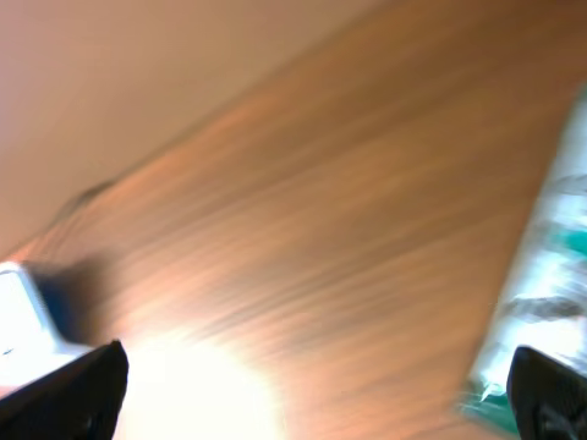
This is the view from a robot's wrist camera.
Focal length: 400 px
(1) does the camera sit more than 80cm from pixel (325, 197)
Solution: No
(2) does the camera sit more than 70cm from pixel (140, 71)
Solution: No
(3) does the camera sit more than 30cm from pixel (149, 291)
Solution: Yes
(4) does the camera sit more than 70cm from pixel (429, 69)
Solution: No
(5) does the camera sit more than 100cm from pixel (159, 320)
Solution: No
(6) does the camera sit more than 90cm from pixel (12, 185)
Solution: No
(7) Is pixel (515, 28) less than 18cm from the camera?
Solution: No
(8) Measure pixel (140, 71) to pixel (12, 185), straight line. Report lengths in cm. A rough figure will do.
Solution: ~20cm
